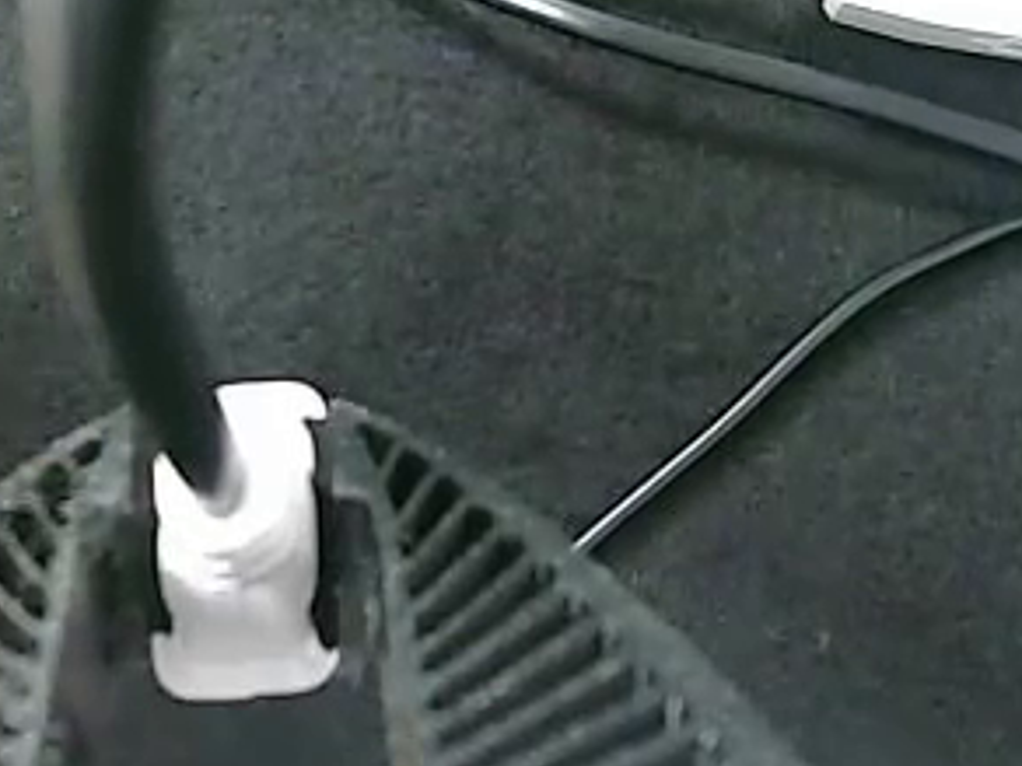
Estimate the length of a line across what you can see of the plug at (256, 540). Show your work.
Physical span ≈ 1.3 cm
Edges: (156, 544), (317, 539)
Apparent span = √((317 − 156)² + (544 − 539)²) = 161 px
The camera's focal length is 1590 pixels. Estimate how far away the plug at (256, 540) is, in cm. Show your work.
Distance from the camera = focal length × physical span ÷ apparent span = 1590 × 1.3 ÷ 161 = 12.8 cm
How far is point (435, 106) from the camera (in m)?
0.25
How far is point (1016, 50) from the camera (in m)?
0.23
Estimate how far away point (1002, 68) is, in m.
0.24
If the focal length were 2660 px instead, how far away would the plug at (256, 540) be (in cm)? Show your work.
Distance from the camera = focal length × physical span ÷ apparent span = 2660 × 1.3 ÷ 161 = 21.5 cm
